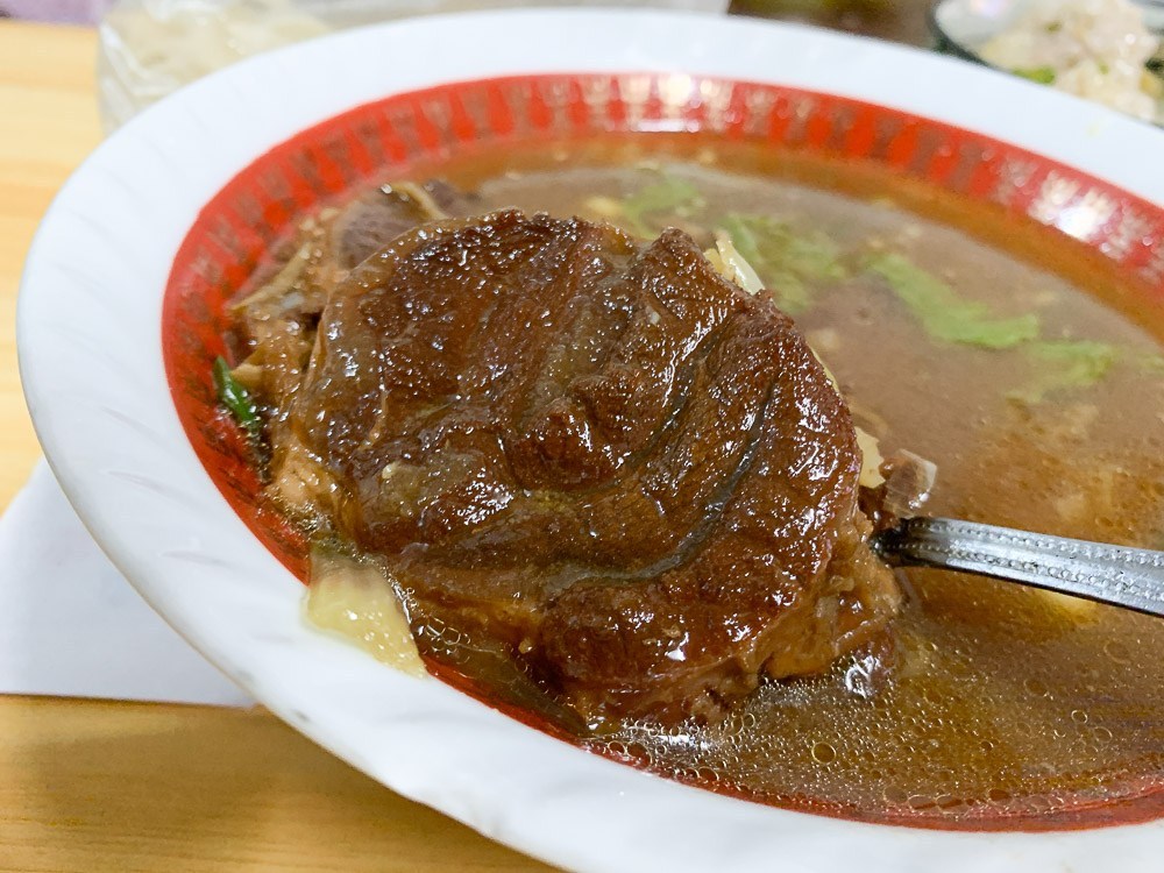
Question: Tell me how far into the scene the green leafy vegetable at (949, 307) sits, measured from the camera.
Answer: 8 inches

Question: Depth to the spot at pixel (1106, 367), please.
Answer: 7 inches

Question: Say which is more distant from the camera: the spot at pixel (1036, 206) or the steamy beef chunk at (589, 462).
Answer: the spot at pixel (1036, 206)

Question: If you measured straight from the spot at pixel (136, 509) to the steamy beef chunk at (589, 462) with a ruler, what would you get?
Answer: 2 inches

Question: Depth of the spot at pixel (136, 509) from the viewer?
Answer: 5 inches

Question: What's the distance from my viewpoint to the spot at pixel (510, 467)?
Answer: 5 inches

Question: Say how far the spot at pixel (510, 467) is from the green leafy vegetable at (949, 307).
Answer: 4 inches

